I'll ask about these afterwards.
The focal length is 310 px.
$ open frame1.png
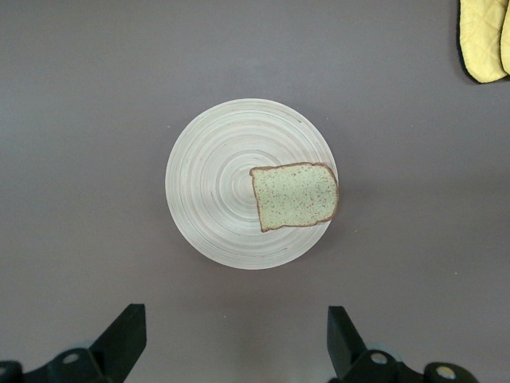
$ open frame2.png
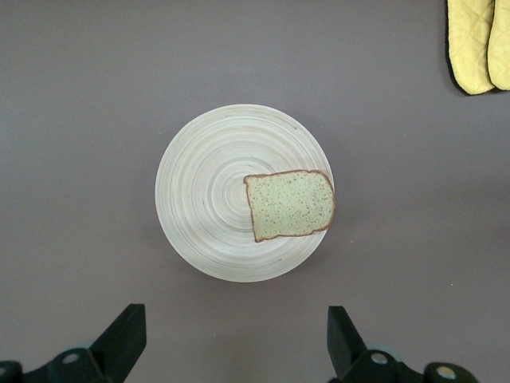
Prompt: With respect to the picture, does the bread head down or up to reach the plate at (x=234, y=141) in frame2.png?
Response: Up

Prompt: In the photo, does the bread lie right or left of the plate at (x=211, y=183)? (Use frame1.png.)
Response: Right

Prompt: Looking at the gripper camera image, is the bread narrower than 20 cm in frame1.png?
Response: Yes

